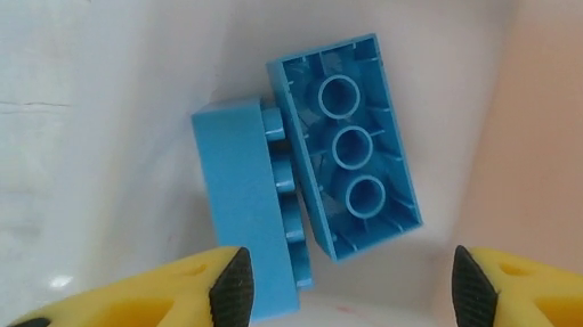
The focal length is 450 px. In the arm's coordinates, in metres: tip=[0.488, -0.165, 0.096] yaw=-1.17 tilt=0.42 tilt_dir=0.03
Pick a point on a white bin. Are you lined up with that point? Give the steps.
White bin: at (550, 55)
Where the gripper would land: (331, 212)
Offset right in the picture ≈ 0.083 m
Offset up in the picture ≈ 0.046 m
Picture right, in the arm's axes = (cos(yaw), sin(yaw)) = (cos(-1.17), sin(-1.17)) = (0.390, -0.921)
Picture up, in the arm's axes = (-sin(yaw), cos(yaw)) = (0.921, 0.390)
Move = offset right * picture right + offset up * picture up = 0.083 * (0.390, -0.921) + 0.046 * (0.921, 0.390) = (0.075, -0.059) m
Goal = tip + move = (0.488, -0.165) + (0.075, -0.059) = (0.563, -0.224) m
Length of the move = sqrt(0.075^2 + (-0.059)^2) = 0.095 m
Lined up (within 0.02 m)? 0.095 >= 0.02, so no
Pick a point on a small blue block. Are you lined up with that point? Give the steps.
Small blue block: at (331, 89)
Where the gripper would land: (331, 212)
Offset right in the picture ≈ 0.001 m
Offset up in the picture ≈ 0.036 m
Picture right, in the arm's axes = (cos(yaw), sin(yaw)) = (cos(-1.17), sin(-1.17)) = (0.390, -0.921)
Picture up, in the arm's axes = (-sin(yaw), cos(yaw)) = (0.921, 0.390)
Move = offset right * picture right + offset up * picture up = 0.001 * (0.390, -0.921) + 0.036 * (0.921, 0.390) = (0.034, 0.013) m
Goal = tip + move = (0.488, -0.165) + (0.034, 0.013) = (0.522, -0.152) m
Length of the move = sqrt(0.034^2 + 0.013^2) = 0.036 m
Lined up (within 0.02 m)? 0.036 >= 0.02, so no
